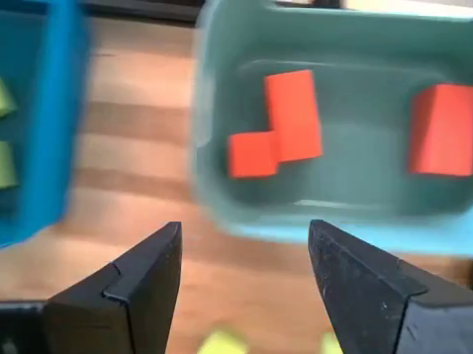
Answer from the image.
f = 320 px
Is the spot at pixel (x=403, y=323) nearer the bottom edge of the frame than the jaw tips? yes
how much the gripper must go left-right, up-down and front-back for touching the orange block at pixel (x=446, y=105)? 15.0 cm right; 2.5 cm up; 13.3 cm forward
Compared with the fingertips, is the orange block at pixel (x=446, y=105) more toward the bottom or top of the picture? top
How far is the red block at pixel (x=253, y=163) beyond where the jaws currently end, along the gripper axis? 11.5 cm
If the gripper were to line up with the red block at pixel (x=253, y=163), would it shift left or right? right
